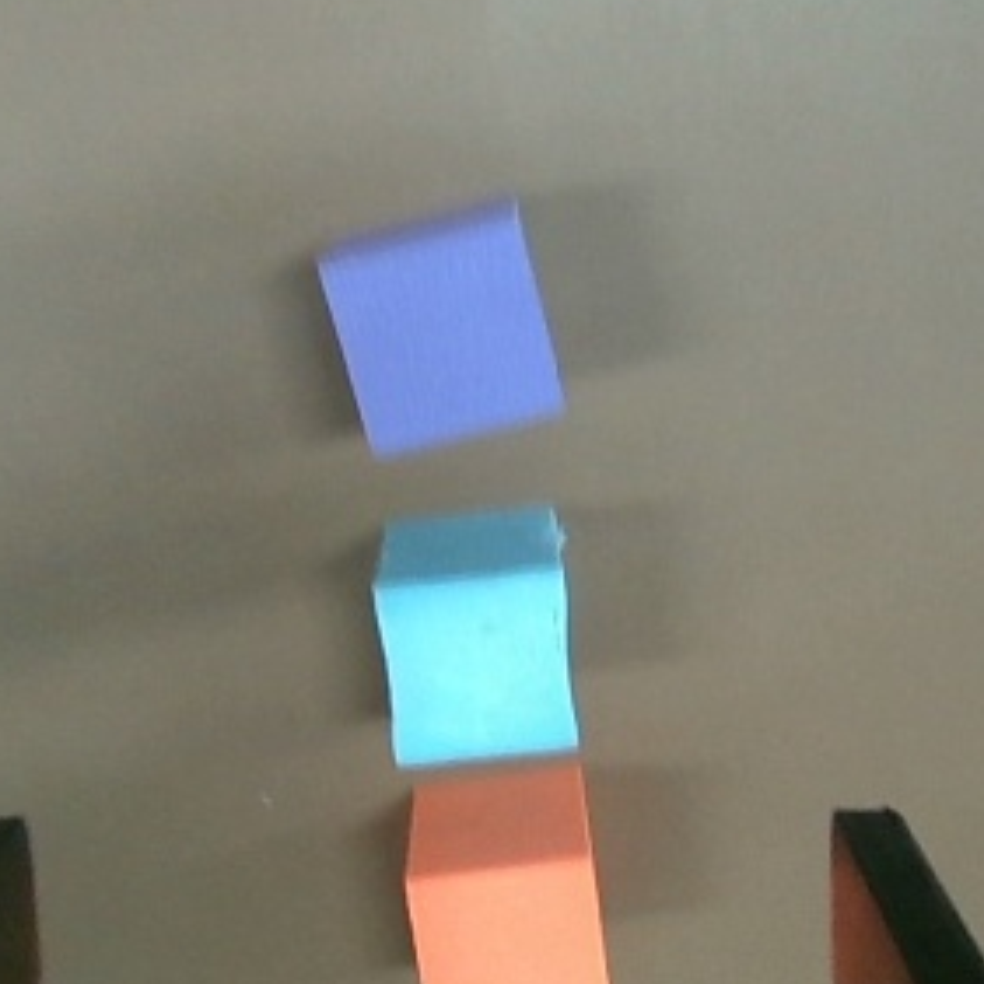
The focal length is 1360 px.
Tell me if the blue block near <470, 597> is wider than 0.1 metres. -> No
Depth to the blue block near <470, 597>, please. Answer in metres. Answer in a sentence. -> Relative to the camera, the blue block near <470, 597> sits at a depth of 0.428 metres.
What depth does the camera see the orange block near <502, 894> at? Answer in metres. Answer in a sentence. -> The depth of the orange block near <502, 894> is 0.449 metres.
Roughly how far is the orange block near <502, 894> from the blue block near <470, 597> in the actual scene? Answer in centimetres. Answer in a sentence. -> distance from the orange block near <502, 894> to the blue block near <470, 597> is roughly 10.6 centimetres
